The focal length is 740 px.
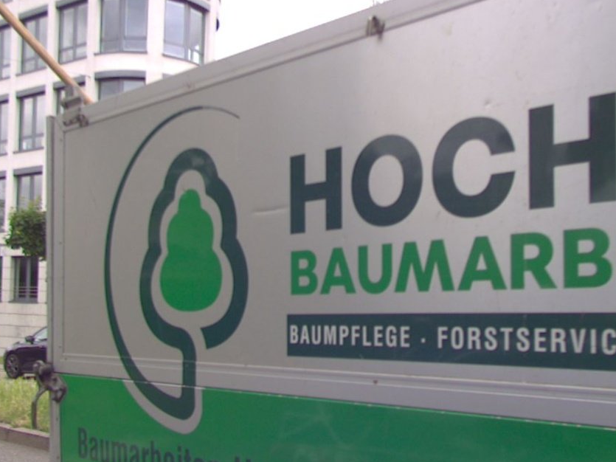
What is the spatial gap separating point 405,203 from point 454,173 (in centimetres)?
17

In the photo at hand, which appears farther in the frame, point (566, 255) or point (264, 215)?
point (264, 215)

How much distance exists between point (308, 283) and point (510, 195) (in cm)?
62

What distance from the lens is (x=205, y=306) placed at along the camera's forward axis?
2112 mm

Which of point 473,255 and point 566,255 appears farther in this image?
point 473,255

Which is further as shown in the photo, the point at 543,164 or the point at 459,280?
the point at 459,280

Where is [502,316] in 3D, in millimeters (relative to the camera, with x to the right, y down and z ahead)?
(347, 149, 1296)

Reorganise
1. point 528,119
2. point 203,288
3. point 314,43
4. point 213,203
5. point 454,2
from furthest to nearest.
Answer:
point 203,288 > point 213,203 > point 314,43 > point 454,2 > point 528,119

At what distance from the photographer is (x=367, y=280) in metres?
1.46

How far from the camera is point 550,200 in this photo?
45.7 inches

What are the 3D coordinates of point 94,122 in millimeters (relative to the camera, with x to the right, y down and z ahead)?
(-573, -279, 2034)

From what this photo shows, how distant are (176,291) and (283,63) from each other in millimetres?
823

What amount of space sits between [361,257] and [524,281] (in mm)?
331

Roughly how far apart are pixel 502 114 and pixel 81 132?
1.25 metres

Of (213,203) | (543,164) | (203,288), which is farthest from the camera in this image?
(203,288)

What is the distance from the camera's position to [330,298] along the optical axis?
155 centimetres

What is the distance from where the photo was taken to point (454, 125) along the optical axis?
1394 mm

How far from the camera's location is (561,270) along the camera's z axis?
1278 mm

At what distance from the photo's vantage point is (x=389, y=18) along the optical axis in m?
1.52

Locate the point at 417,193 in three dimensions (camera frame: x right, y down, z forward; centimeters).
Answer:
(23, -7, 154)

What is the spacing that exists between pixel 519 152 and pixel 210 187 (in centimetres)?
102

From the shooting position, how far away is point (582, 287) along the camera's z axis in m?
1.30

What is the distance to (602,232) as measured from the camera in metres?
1.21
